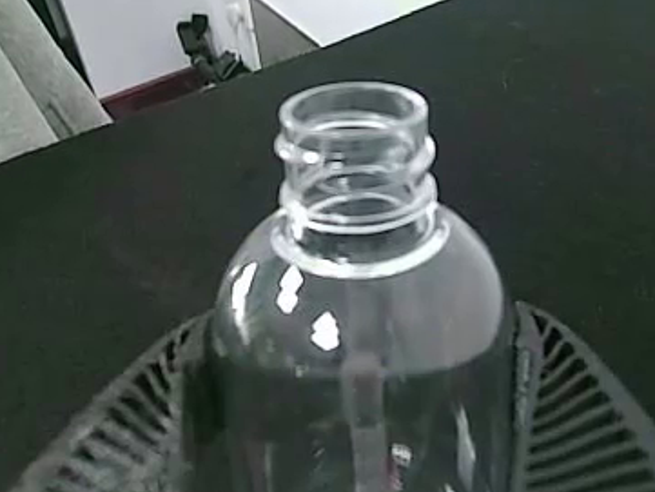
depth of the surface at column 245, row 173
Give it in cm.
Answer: 41.3cm, roughly.
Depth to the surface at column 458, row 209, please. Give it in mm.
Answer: It's 362mm away.
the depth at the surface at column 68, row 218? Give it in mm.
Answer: About 416mm.
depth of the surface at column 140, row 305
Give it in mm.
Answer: It's about 361mm away.
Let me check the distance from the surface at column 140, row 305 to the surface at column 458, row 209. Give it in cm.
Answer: I'd say 14.4cm.
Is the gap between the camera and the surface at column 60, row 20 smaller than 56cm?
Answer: no
